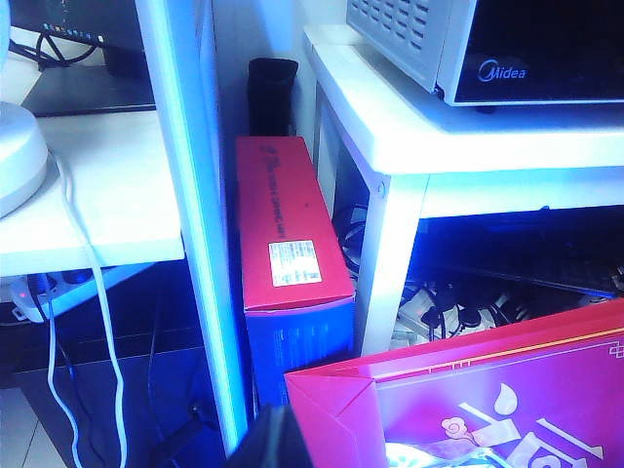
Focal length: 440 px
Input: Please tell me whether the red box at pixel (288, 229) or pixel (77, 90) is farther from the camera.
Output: pixel (77, 90)
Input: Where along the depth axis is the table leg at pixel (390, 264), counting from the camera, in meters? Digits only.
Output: 0.470
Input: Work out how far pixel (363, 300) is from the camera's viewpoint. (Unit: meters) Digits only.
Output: 0.533
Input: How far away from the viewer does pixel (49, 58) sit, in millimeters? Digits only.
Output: 697
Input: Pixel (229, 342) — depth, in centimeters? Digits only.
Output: 42.6
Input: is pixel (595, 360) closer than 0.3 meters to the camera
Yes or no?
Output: No
